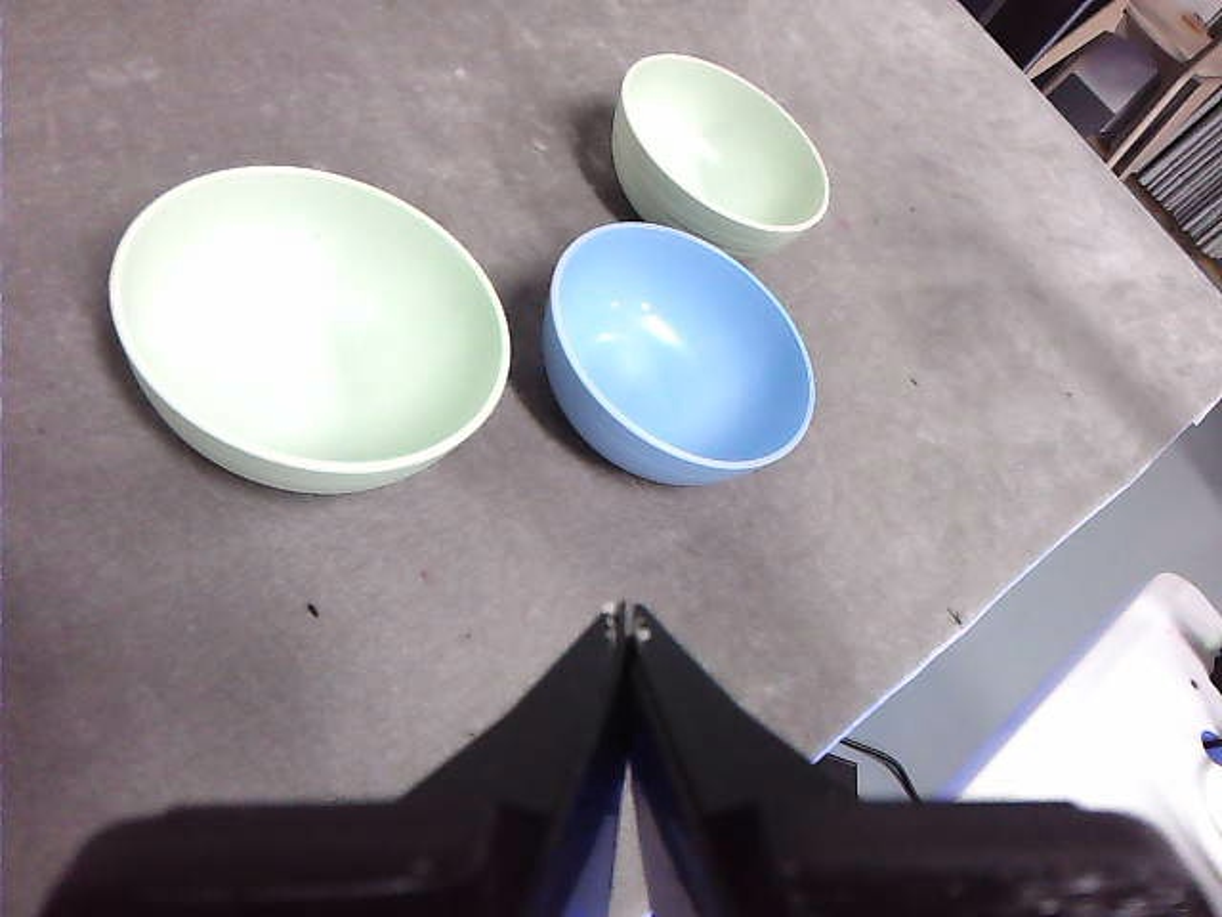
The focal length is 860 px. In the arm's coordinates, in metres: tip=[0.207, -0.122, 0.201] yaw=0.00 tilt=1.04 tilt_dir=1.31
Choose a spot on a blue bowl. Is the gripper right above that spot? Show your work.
Blue bowl: at (682, 377)
Where the gripper would land: (385, 881)
Error right in the image ≈ 0.111 m
Error up in the image ≈ 0.241 m
Image right, in the arm's axes = (cos(yaw), sin(yaw)) = (cos(0.00), sin(0.00)) = (1.000, 0.000)
Image up, in the arm's axes = (-sin(yaw), cos(yaw)) = (0.000, 1.000)
Move = error right * image right + error up * image up = 0.111 * (1.000, 0.000) + 0.241 * (0.000, 1.000) = (0.111, 0.241) m
Target = tip + move = (0.207, -0.122) + (0.111, 0.241) = (0.318, 0.119) m
Length of the move = sqrt(0.111^2 + 0.241^2) = 0.265 m
Lined up (within 0.02 m)? 0.265 >= 0.02, so no
